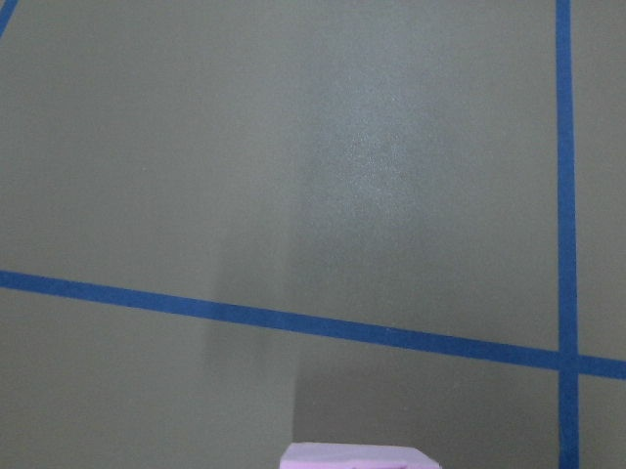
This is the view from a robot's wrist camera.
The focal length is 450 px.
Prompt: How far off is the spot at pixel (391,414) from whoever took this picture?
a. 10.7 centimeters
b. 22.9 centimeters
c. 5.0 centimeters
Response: b

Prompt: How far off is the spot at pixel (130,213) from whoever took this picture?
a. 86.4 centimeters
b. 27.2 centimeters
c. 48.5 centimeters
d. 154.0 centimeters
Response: b

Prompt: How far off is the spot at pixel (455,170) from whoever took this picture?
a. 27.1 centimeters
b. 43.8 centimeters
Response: a

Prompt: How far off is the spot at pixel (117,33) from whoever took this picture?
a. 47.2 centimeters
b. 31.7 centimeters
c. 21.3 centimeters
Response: b

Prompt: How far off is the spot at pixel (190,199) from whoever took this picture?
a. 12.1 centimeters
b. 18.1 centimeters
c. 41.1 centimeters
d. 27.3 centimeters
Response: d

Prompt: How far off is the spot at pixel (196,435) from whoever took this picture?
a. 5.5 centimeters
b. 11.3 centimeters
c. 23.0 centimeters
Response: c

